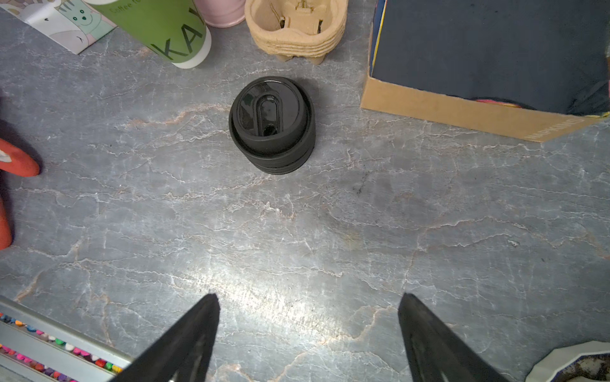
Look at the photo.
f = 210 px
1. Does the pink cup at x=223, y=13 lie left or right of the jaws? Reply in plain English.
Measured against the claw, the pink cup at x=223, y=13 lies left.
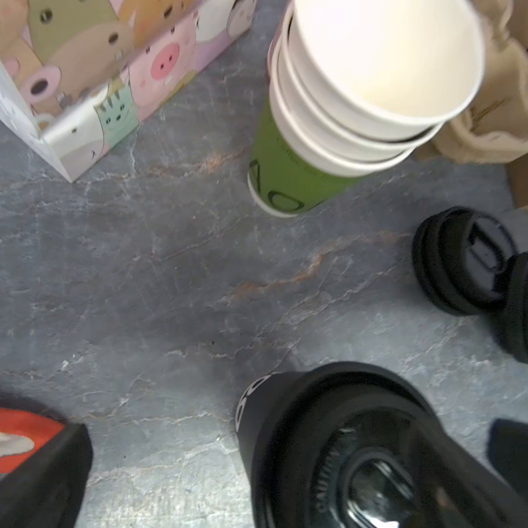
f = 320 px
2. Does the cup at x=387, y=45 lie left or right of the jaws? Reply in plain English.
Measured against the claw, the cup at x=387, y=45 lies right.
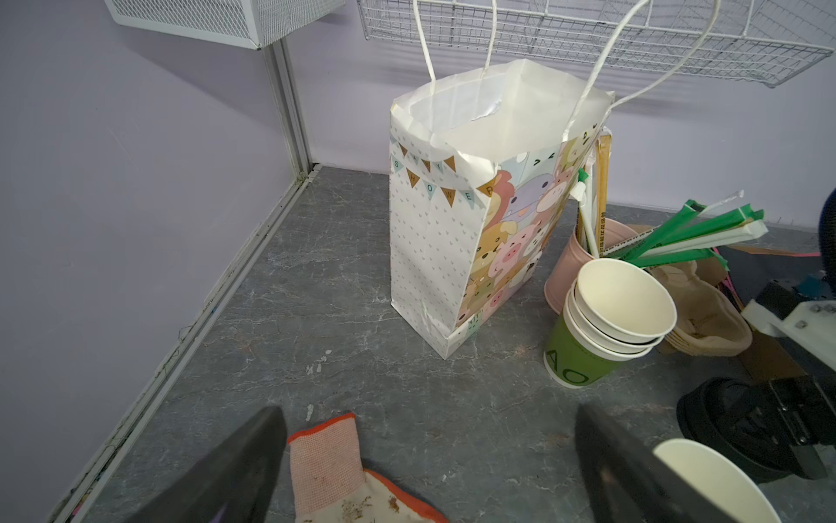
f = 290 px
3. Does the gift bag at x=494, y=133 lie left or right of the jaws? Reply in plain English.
Measured against the claw, the gift bag lies right.
